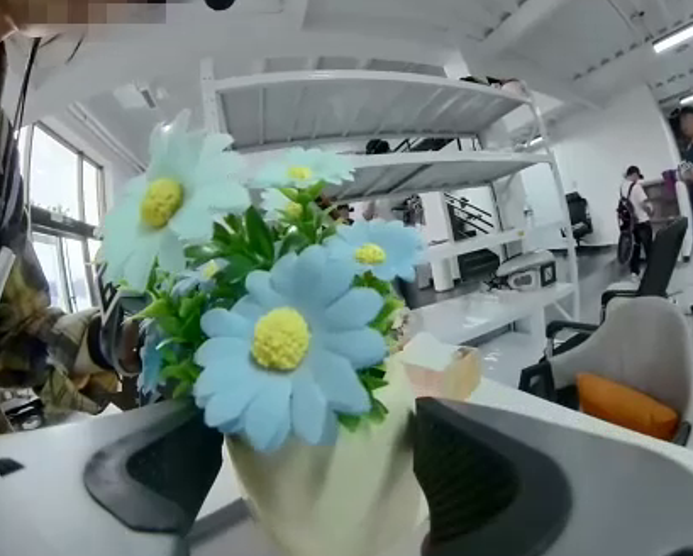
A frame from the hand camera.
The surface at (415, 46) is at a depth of 117.4 cm.
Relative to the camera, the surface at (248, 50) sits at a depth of 83.9 cm.
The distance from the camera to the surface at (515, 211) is 155.8 cm.
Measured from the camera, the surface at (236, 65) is 91.2 cm away.
